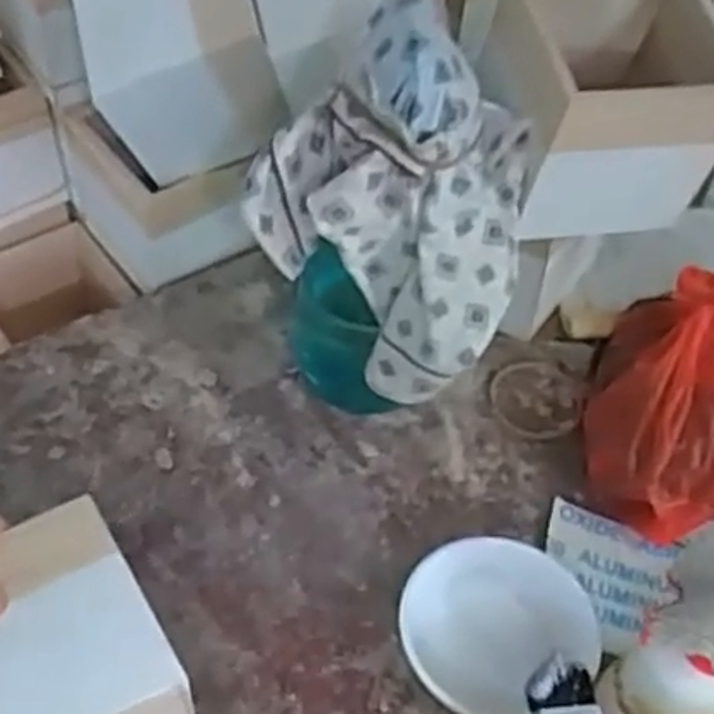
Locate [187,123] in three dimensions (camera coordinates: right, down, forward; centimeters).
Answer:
(-11.7, -15.9, 67.4)

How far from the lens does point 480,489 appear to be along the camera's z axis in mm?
681

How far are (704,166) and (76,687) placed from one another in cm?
47.5

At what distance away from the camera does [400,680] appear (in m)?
0.586

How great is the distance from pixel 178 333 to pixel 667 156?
0.361 meters

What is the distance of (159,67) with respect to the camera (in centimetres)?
62.6

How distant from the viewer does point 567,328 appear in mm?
732

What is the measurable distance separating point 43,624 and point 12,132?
0.466 m

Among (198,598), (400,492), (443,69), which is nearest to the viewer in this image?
(443,69)

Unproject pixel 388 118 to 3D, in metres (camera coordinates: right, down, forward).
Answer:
(0.016, -0.122, 0.520)

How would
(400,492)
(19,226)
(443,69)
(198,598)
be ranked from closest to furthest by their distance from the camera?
(443,69) < (198,598) < (400,492) < (19,226)

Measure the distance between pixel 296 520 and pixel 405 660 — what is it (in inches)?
4.86

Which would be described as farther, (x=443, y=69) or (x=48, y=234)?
(x=48, y=234)

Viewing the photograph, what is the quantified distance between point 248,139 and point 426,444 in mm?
249

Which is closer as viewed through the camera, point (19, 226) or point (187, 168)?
point (187, 168)

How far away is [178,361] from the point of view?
730 mm

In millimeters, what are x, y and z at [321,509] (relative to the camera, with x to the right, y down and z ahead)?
(-24, 104, 654)

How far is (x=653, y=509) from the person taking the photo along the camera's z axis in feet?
2.065

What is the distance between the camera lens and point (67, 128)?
2.547ft

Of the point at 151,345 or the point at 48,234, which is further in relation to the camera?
the point at 48,234

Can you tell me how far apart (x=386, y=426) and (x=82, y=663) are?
0.309m

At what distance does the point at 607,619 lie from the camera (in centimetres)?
62.7

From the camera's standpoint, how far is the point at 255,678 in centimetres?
58.1
